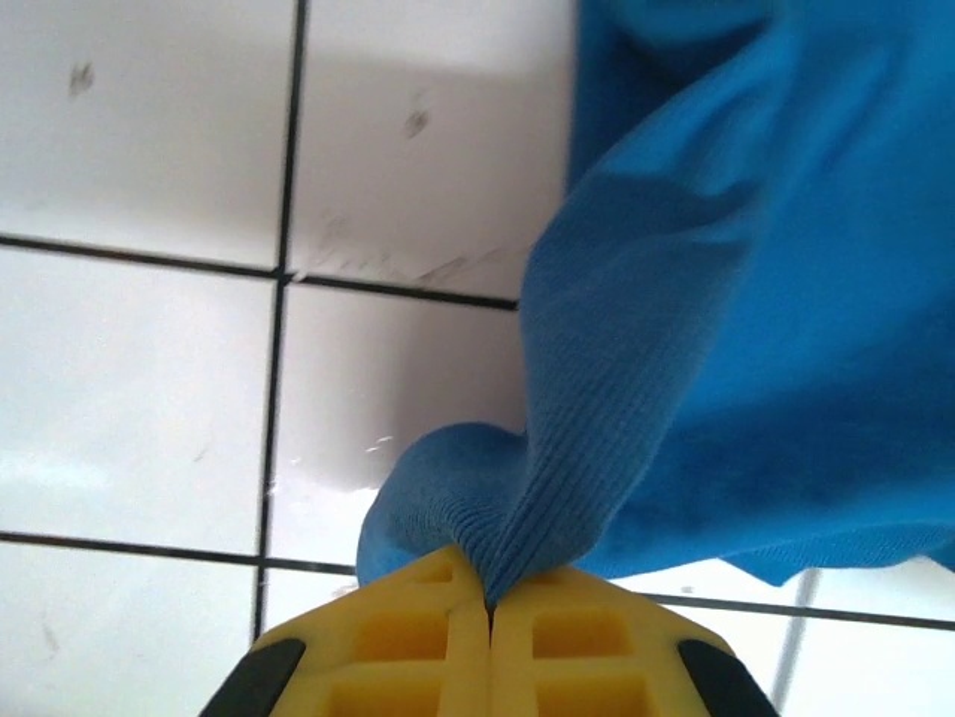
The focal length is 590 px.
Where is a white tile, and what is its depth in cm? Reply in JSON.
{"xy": [135, 365], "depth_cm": 19.0}
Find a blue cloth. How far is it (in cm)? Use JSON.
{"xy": [803, 351], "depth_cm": 19.6}
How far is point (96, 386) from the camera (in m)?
0.191
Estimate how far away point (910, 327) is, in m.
0.195
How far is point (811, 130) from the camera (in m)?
0.177
